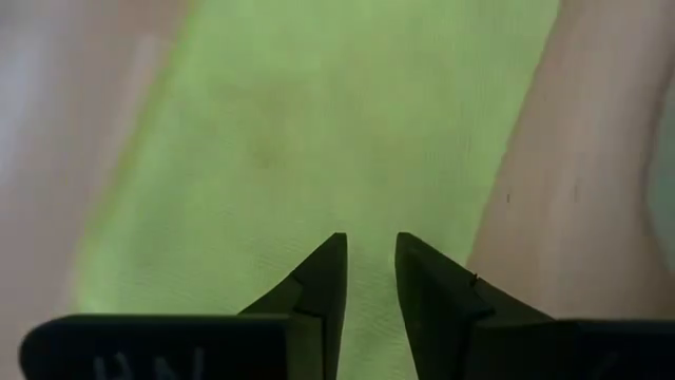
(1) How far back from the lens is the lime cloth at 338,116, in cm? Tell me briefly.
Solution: From the lens, the lime cloth at 338,116 is about 14.0 centimeters away.
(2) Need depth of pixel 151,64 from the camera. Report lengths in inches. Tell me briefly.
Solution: From where the picture was taken, pixel 151,64 is about 6.2 inches away.
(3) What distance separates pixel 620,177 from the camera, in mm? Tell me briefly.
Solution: The camera sees pixel 620,177 at a depth of 123 millimeters.
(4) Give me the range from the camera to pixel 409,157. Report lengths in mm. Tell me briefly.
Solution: In this image, the depth of pixel 409,157 is roughly 134 millimeters.
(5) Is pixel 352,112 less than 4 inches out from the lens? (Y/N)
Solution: N
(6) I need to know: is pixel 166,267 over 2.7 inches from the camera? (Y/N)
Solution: Y
